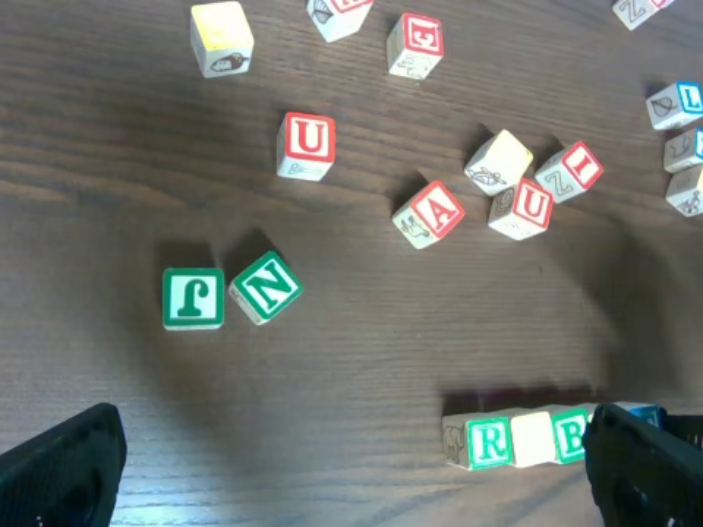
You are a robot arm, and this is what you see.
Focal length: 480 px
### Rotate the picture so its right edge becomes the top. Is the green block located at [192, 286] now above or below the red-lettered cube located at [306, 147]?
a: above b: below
b

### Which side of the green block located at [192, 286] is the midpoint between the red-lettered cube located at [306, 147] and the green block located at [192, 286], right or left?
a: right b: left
a

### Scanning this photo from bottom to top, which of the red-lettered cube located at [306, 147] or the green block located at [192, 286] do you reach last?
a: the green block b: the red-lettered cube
b

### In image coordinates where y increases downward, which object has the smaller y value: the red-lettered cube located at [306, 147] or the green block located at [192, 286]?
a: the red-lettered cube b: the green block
a

